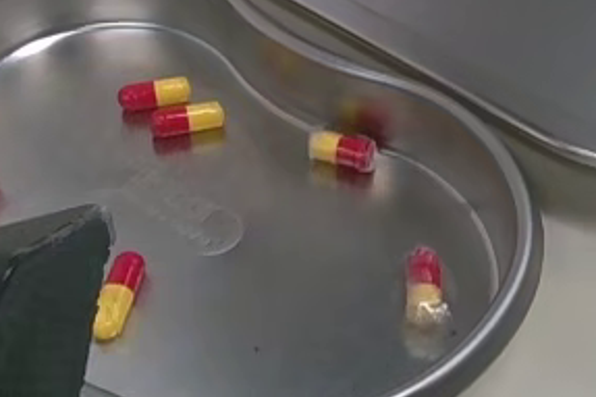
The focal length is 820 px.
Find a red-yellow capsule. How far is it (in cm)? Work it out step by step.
Position in the image: (125, 275)
Edge pixels: (100, 339), (135, 254)
Apparent size = √((135 − 100)² + (339 − 254)²) = 92 px
Physical size ≈ 2.1 cm
Depth = focal length × physical size / apparent size = 820 × 2.1 / 92 = 18.7 cm
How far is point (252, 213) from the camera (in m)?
0.21
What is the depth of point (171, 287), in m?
0.19
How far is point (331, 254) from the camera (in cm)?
19.7
